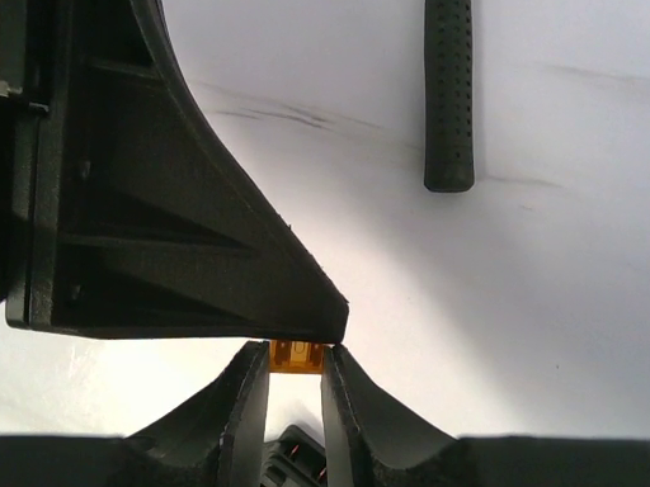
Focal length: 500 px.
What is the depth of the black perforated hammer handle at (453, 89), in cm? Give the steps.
Real span ≈ 1.8 cm
Edges: (425, 89), (471, 89)
Apparent span = 471 - 425 = 46 px
Depth = focal length * real span / apparent span = 500 * 1.8 / 46 = 19.6 cm
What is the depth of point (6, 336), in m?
0.27
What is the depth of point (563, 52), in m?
0.21
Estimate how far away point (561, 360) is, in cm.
20.8
